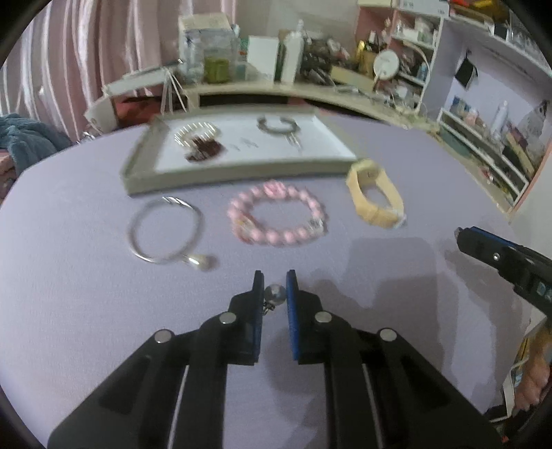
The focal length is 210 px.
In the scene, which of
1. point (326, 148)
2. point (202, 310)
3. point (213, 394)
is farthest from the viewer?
point (326, 148)

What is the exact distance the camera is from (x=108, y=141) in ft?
0.93

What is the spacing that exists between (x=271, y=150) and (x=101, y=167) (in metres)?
0.26

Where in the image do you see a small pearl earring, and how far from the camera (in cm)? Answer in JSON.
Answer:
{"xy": [276, 294], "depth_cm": 11.4}

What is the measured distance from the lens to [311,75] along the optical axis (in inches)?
30.06

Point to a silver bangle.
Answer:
(132, 238)

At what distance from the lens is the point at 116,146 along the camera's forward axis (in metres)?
0.27

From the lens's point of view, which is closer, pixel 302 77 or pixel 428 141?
pixel 428 141

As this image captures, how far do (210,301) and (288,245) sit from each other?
3.11 inches

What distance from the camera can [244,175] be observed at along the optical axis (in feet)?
0.72

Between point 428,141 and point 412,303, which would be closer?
point 412,303

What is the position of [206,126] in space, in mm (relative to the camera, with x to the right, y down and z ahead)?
(-114, -165, 312)

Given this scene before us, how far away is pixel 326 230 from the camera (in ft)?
0.64

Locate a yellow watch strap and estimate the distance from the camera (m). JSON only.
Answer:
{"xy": [375, 214], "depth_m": 0.196}

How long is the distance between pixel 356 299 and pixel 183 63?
798mm

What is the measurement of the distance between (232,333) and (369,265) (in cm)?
14.3

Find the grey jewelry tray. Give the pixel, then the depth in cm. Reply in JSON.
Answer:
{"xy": [241, 172], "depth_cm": 21.4}

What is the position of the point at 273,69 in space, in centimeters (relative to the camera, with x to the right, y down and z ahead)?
(-0.7, -57.4, 62.8)

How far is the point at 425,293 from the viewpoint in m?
0.16

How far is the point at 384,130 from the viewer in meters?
0.43

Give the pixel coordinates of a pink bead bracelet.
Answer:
(286,237)

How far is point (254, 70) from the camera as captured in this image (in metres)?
0.62
